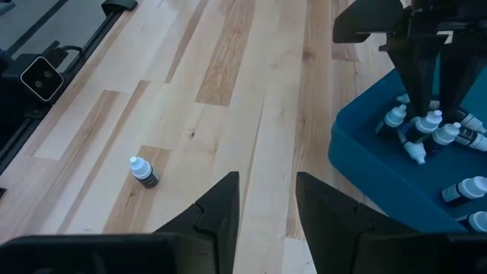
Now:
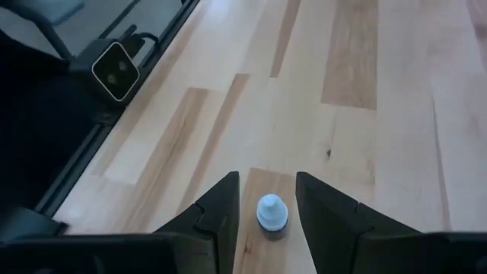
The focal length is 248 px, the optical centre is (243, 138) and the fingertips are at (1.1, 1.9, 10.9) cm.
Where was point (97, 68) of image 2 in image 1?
[25, 77]
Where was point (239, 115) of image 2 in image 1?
[138, 110]
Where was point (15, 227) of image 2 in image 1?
out of view
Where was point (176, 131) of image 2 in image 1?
[92, 122]
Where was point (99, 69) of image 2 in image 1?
[27, 77]
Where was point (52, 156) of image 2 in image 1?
out of view
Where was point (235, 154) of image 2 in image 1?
[132, 136]
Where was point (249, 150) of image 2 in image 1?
[142, 133]
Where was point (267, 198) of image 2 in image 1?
[133, 157]
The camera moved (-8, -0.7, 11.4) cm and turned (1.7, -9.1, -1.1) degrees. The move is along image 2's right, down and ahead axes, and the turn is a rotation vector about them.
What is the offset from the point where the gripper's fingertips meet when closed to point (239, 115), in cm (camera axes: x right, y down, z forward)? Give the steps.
Match in image 1: (138, 110)
Lens distortion: small
Corrected for the turn = (138, 110) rotated by (-1.7, 9.1, 1.1) degrees = (183, 117)
Disparity in x = 183 - 239 = -56 px
Pixels from centre = 183 - 243 = -60 px
Depth = (focal length * move right - pixels from centre * move ahead) / disparity = (248 * (-8) - (-60) * 11.4) / (-56) = (-1984 - (-684)) / (-56) = -1300 / (-56) = 23.2 cm
Right of the camera = (x - centre x) * depth / focal length = (239 - 243) * 23.2 / 248 = -0.4 cm
Down from the camera = (y - centre y) * depth / focal length = (115 - 138) * 23.2 / 248 = -2.2 cm
Offset = (right, down, depth) - fingertips = (-0.4, -2.2, 23.2) - (1.1, 1.9, 10.9) = (-1.5, -4.1, 12.3) cm
Is that point where the fingertips would close? no
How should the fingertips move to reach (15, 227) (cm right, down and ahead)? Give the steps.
Match in image 1: out of view, so can't triangulate
Depth ~ 18.2 cm
Right of the camera ~ -16.9 cm
Down from the camera ~ 6.6 cm
Offset = (right, down, depth) - fingertips = (-16.9, 6.6, 18.2) - (1.1, 1.9, 10.9) = (-18.0, 4.7, 7.3) cm
Is that point where the fingertips would close? no
